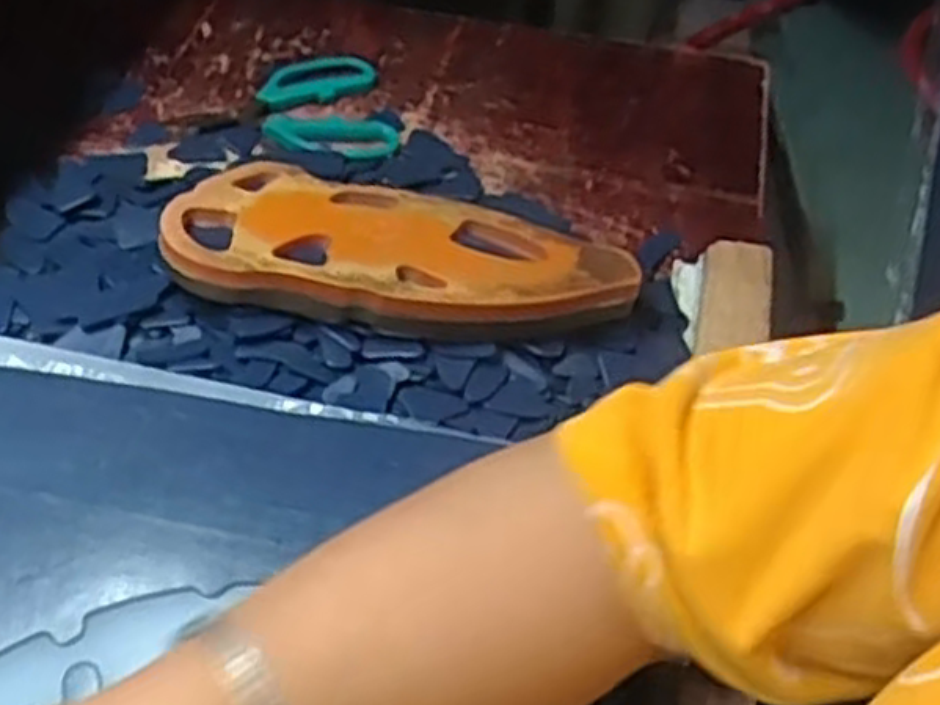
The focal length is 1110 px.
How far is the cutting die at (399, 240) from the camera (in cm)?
56.8
